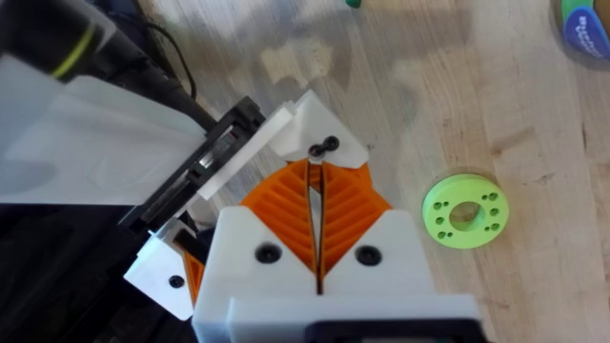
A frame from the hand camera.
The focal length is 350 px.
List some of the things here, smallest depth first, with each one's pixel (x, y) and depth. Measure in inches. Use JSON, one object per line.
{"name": "blue and green tape roll", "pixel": [584, 30], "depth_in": 10.7}
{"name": "green plastic ring", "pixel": [492, 217], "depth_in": 15.0}

